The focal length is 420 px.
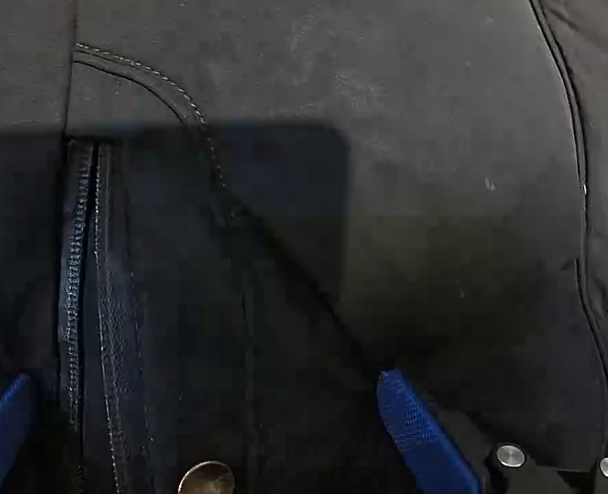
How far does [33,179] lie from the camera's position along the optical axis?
0.098m

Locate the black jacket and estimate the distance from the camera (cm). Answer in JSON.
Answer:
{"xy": [312, 28], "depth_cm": 12.4}

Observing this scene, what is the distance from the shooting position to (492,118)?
0.460ft

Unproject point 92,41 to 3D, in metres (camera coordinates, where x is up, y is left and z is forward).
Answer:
(0.065, 0.063, 0.106)

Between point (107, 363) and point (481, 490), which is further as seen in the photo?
point (107, 363)

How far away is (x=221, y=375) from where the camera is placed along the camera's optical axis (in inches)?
4.41

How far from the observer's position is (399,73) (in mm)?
131

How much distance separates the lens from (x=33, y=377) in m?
0.093

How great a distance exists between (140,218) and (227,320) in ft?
0.123

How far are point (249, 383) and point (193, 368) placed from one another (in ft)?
0.055

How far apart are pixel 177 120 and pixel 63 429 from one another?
97 millimetres

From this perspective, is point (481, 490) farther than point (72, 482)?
No

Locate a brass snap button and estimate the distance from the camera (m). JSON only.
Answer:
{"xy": [207, 489], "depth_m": 0.108}

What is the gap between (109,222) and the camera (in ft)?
0.347

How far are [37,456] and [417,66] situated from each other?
0.176m

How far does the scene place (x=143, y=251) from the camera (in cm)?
10.8

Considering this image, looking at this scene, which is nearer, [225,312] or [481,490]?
[481,490]

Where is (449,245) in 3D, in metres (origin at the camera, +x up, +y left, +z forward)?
(0.001, -0.049, 0.133)

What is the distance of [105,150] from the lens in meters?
0.107
